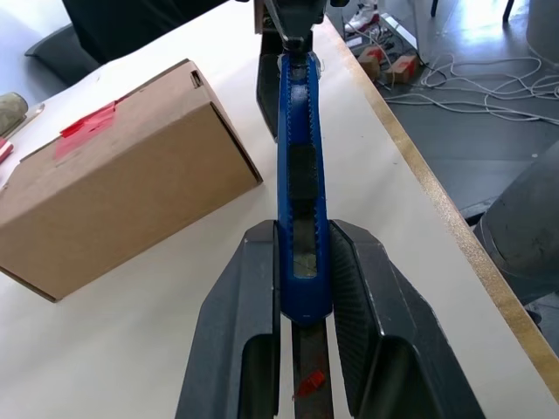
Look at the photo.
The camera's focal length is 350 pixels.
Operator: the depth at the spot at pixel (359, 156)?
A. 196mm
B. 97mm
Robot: A
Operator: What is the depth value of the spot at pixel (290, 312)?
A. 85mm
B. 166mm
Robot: A
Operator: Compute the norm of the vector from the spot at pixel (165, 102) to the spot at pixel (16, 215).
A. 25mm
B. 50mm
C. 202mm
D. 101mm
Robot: D
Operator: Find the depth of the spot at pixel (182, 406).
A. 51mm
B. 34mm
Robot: A
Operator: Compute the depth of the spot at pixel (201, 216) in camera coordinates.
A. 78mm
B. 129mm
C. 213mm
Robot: C
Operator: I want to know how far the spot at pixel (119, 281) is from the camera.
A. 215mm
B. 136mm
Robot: A
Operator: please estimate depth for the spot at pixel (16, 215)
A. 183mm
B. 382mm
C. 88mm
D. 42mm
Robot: A
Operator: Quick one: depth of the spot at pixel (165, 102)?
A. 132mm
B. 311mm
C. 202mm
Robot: C
